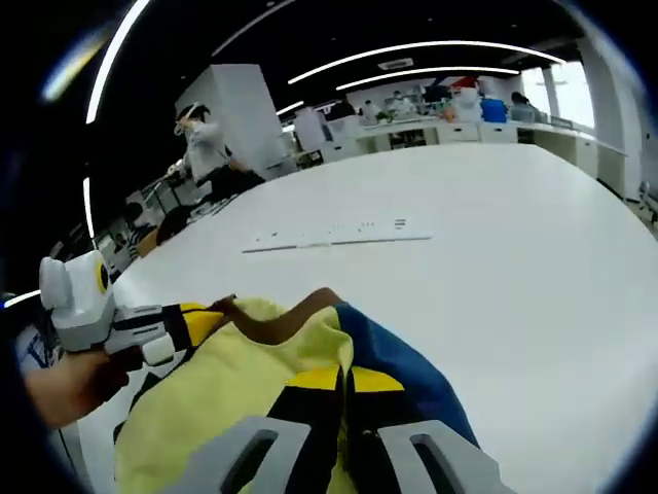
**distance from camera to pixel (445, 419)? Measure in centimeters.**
about 7.4 cm

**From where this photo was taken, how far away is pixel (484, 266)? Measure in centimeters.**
about 16.1 cm

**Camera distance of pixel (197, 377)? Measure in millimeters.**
about 133 mm

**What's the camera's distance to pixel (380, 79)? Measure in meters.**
about 4.312 m

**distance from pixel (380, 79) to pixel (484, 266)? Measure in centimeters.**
about 663.8 cm

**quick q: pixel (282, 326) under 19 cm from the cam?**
yes

